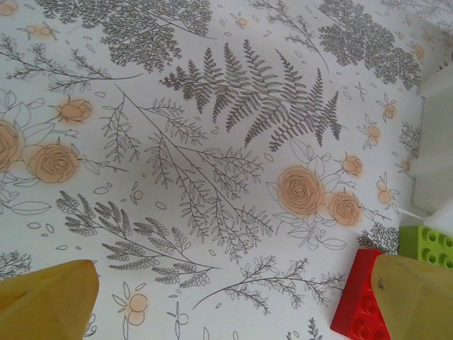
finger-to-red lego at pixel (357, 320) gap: 14 cm
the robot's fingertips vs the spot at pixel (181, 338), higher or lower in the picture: higher
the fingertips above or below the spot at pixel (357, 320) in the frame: above
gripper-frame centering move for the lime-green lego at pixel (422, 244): 15 cm right, then 7 cm down
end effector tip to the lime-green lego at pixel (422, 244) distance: 19 cm
